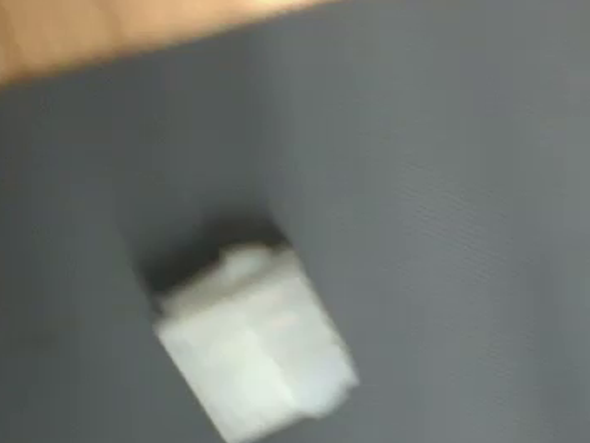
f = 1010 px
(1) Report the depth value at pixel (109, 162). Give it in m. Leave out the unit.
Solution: 0.159
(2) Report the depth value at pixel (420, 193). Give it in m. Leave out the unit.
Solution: 0.169
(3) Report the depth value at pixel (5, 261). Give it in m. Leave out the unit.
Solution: 0.163
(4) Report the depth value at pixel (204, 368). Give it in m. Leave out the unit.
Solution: 0.164
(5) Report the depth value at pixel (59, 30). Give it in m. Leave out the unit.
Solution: 0.149
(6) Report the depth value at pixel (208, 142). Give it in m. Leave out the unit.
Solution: 0.160
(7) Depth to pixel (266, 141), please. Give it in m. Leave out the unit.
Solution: 0.161
